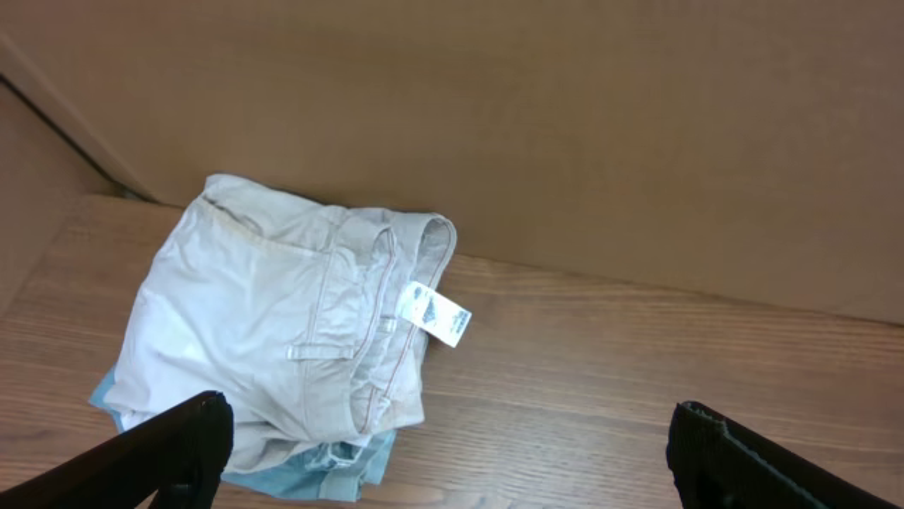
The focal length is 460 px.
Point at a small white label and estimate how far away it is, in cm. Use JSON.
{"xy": [428, 310], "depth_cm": 43.6}
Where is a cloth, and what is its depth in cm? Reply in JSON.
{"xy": [264, 325], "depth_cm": 40.0}
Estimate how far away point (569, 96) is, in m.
0.30
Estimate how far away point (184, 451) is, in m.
0.08
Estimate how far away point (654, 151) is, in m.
0.34
